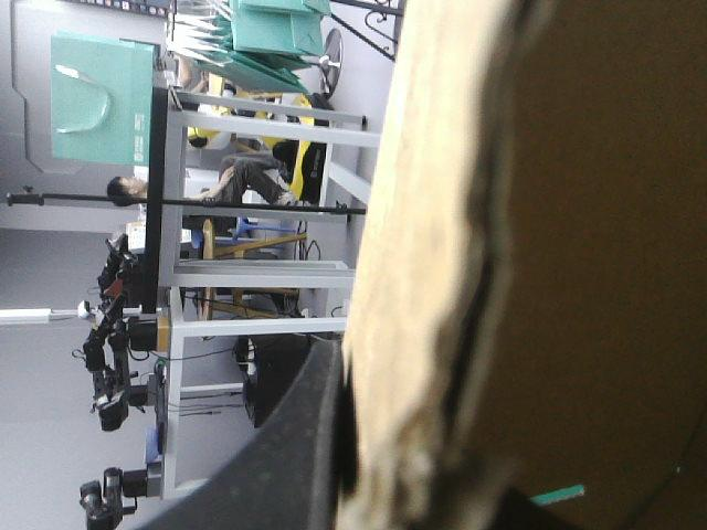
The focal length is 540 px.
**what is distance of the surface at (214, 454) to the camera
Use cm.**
roughly 264.5 cm

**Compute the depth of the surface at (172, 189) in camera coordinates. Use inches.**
roughly 74.9 in

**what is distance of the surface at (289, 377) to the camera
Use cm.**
roughly 242.2 cm

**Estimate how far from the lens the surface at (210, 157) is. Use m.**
roughly 4.519 m

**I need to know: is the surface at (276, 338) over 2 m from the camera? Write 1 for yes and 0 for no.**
1

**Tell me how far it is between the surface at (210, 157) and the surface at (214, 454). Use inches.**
roughly 101.8 in

